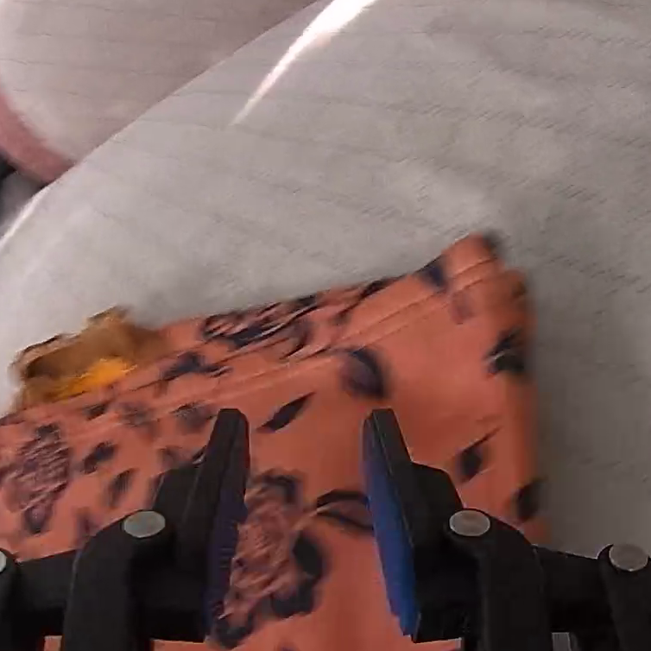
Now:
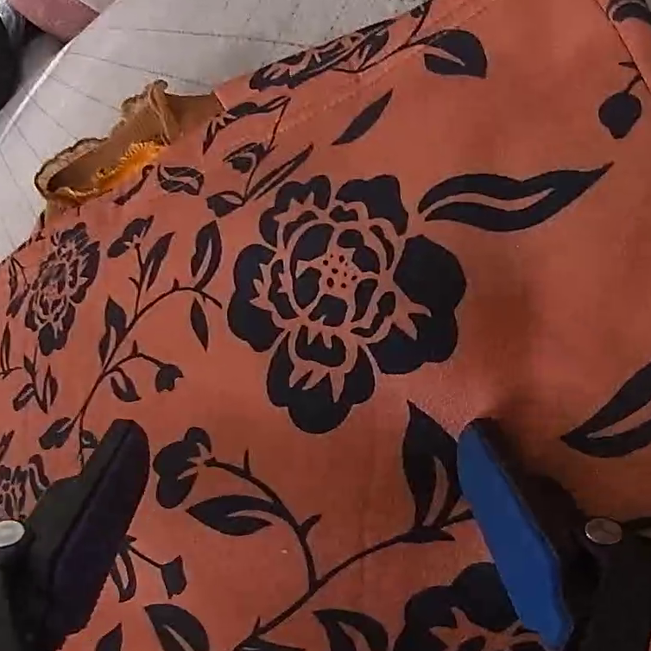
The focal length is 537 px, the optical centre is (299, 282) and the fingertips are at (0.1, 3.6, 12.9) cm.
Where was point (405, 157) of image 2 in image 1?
[313, 459]
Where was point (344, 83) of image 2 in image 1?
[275, 368]
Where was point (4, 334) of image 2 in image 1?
out of view
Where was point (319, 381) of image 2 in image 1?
[232, 613]
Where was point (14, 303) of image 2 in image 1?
out of view
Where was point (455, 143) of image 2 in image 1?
[351, 458]
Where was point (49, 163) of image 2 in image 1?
[27, 350]
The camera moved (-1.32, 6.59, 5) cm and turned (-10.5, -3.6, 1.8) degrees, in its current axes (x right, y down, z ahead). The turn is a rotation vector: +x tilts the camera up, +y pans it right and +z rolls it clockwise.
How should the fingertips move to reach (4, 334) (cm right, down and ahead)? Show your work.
Match in image 1: out of view, so can't triangulate
Depth ~ 27.7 cm
Right of the camera ~ -17.1 cm
Down from the camera ~ 3.0 cm
Offset = (right, down, depth) - fingertips = (-17.1, 3.0, 27.7) - (0.1, 3.6, 12.9) = (-17.2, -0.6, 14.8) cm
Between the fingers? no
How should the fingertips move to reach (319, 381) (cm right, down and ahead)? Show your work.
Match in image 1: (232, 613)
Lens distortion: too large to triangulate
Depth ~ 14.1 cm
Right of the camera = (x - centre x) * depth / focal length = (319 - 299) * 14.1 / 537 = 0.5 cm
Down from the camera = (y - centre y) * depth / focal length = (381 - 282) * 14.1 / 537 = 2.6 cm
Offset = (right, down, depth) - fingertips = (0.5, 2.6, 14.1) - (0.1, 3.6, 12.9) = (0.4, -1.0, 1.2) cm
Between the fingers? maybe
